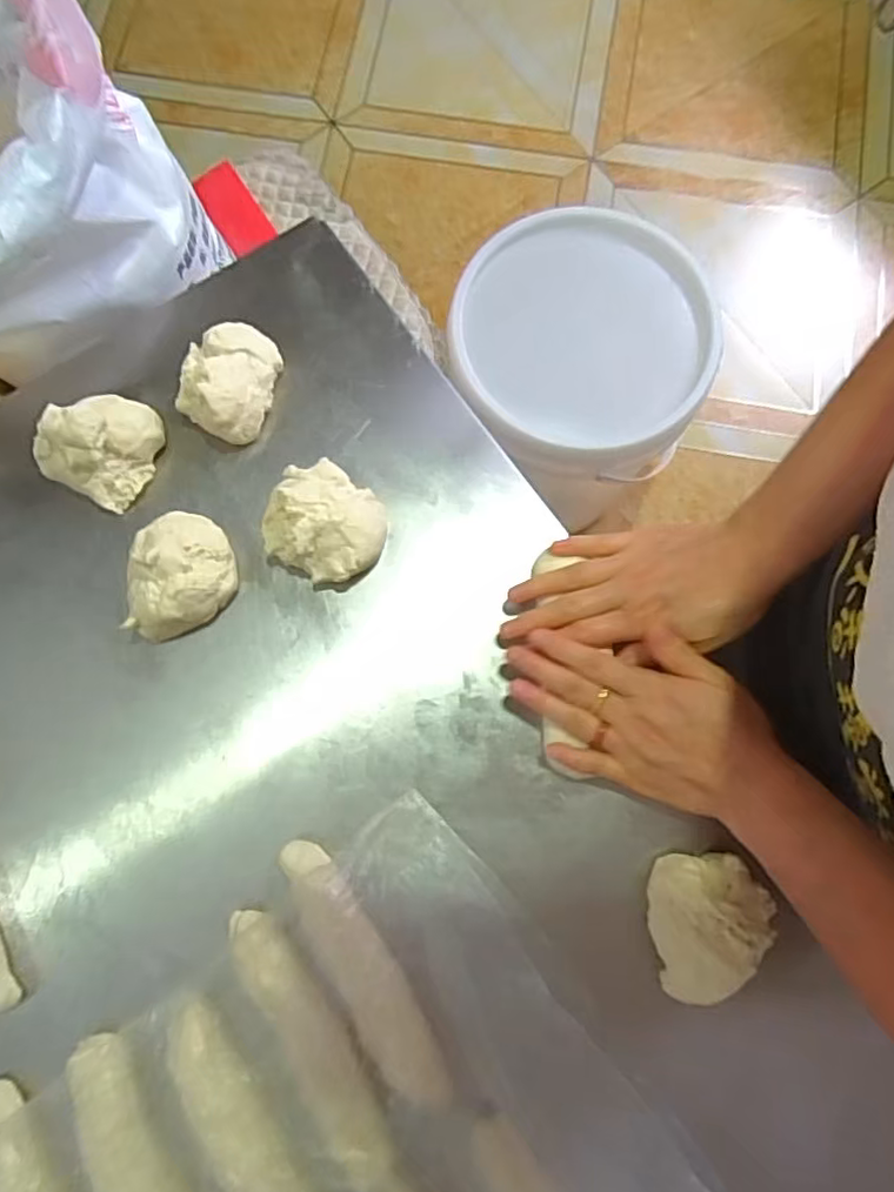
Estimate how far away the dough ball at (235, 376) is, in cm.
50.2
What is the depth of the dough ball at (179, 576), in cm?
47.5
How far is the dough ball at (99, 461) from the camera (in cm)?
49.3
